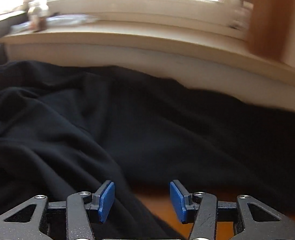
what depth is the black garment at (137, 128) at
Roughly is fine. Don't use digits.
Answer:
Twenty-eight centimetres.
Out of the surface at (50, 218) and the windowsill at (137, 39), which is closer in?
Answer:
The surface at (50, 218).
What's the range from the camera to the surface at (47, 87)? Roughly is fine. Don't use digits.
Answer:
Thirty-four centimetres.
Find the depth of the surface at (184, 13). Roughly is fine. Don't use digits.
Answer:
Forty-four centimetres.
